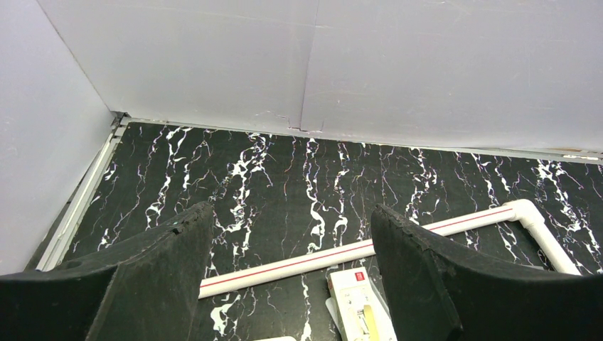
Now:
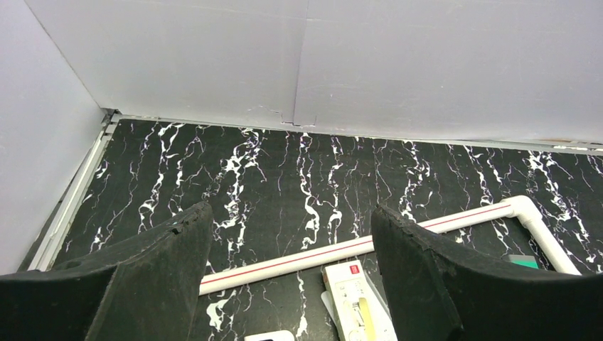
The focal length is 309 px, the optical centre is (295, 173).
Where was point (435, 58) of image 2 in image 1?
[443, 66]
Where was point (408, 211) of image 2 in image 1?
[414, 218]
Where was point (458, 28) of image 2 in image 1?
[466, 36]
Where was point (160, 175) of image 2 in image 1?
[167, 178]
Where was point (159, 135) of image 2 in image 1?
[167, 138]
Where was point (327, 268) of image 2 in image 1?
[332, 275]
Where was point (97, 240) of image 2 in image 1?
[104, 241]
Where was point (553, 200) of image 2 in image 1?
[563, 210]
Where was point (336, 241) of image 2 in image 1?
[341, 246]
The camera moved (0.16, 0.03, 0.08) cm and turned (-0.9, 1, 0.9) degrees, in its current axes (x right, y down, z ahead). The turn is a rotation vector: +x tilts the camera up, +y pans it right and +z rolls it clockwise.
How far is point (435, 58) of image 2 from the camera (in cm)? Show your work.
Match in image 1: (443, 66)
Lens distortion: small
Without the rotation = (443, 66) rotated by (0.9, -1, -0.9) degrees = (436, 59)
Shift in x = 436 − 435 = 1 px, too small to triangulate
Depth by eye ≈ 48.6 cm
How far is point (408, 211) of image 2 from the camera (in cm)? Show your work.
Match in image 1: (414, 218)
Lens distortion: small
Without the rotation = (414, 218) rotated by (0.9, -1, -0.9) degrees = (408, 211)
Shift in x = 408 − 408 = 0 px, too small to triangulate
Depth by eye ≈ 54.1 cm
